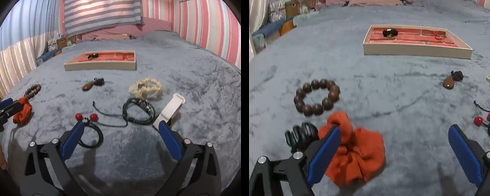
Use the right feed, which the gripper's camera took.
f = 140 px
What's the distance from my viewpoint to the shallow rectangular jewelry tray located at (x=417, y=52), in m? From the viewpoint of this photo, the shallow rectangular jewelry tray located at (x=417, y=52) is 0.363 meters away.
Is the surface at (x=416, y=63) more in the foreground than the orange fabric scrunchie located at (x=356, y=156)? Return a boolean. False
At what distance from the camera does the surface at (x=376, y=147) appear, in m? In camera coordinates, the surface at (x=376, y=147) has a depth of 0.151 meters.
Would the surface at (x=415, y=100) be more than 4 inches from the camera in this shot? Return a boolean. True
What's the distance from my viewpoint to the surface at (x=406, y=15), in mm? The surface at (x=406, y=15) lies at roughly 895 millimeters from the camera.
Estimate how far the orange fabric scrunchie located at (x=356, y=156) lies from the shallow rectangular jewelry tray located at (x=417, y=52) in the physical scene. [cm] The distance from the shallow rectangular jewelry tray located at (x=417, y=52) to the orange fabric scrunchie located at (x=356, y=156) is 32.0 centimeters.
